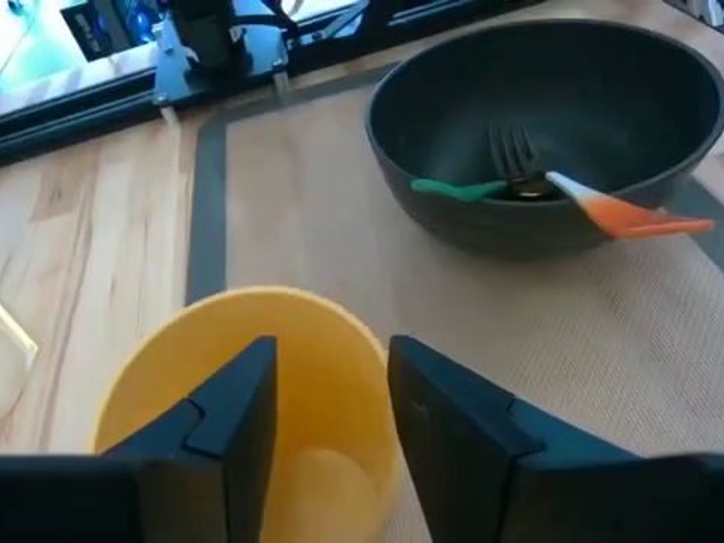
- In which direction and by how much should the end effector translate sideways to align with the dark bowl located at (614, 95)? (Unit: cm) No need to be exact.
- 16 centimetres to the right
- With 7 centimetres more along my pointing direction, would I still be short of the dark bowl located at (614, 95)?
- yes
- by how far is the dark bowl located at (614, 95) above or below the gripper axis in the wrist cam image
(Unit: cm) No need to be exact.
- 6 centimetres up
